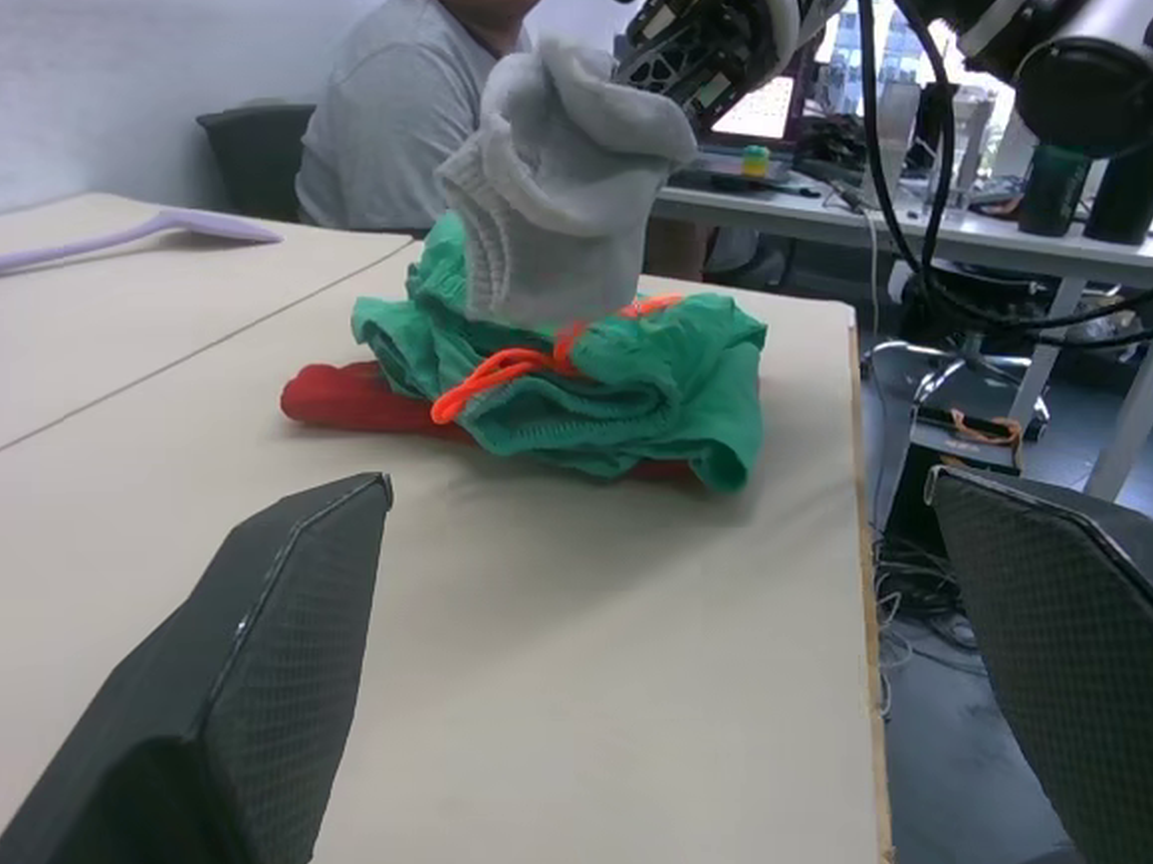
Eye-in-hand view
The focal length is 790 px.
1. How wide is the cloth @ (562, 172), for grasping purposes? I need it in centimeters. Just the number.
7.2
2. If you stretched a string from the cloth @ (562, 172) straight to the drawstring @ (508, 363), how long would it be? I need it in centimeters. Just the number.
10.4
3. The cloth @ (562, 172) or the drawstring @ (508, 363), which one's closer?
cloth
